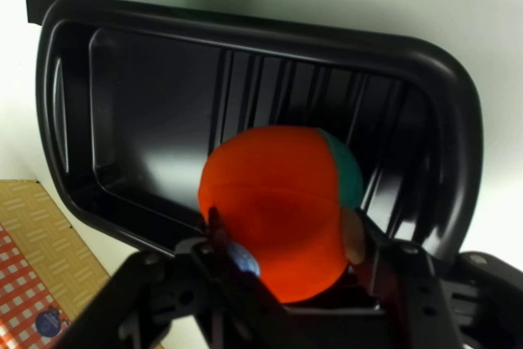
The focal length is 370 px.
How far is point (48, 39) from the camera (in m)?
0.227
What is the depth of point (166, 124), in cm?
23.9
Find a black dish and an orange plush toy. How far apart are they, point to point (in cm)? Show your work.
Black dish: at (162, 95), depth ≈ 23.3 cm
Orange plush toy: at (273, 170), depth ≈ 14.5 cm
Offset across the image ≈ 7.5 cm
Depth offset = 23.3 - 14.5 = 8.8 cm
Distance = sqrt(offset across the image^2 + depth offset^2) = sqrt(7.5^2 + 8.8^2) = 11.6 cm
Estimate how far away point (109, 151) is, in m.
0.274
